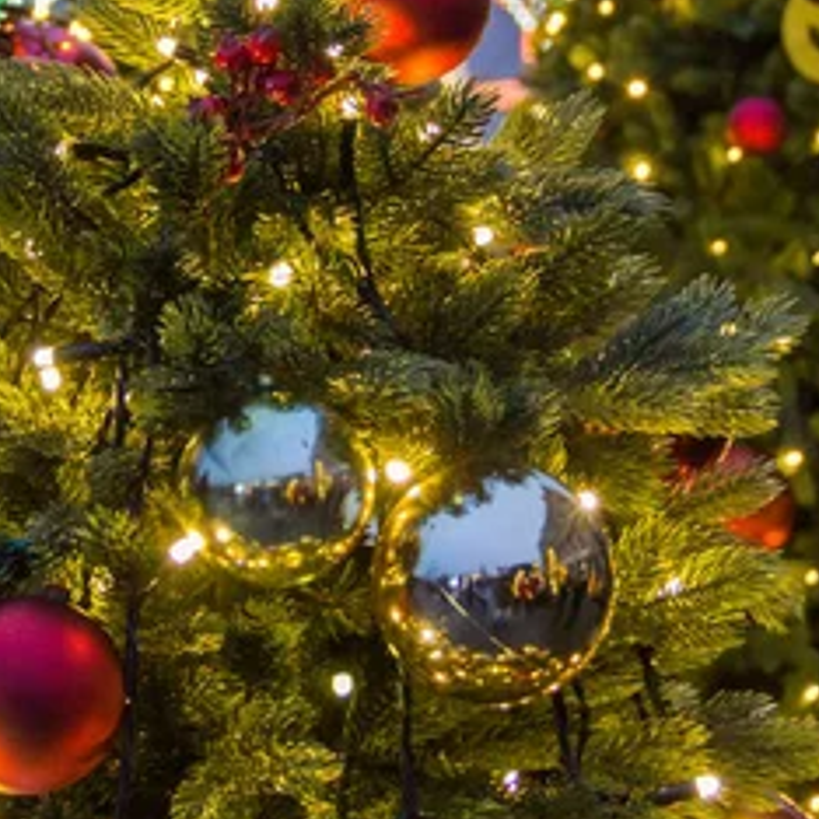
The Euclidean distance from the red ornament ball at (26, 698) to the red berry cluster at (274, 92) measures 0.28 m.
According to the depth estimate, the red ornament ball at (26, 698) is 1.38 m from the camera.
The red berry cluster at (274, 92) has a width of 0.09 m.
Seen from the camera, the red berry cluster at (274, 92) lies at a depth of 1.46 m.
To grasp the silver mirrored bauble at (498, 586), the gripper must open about 0.10 m.
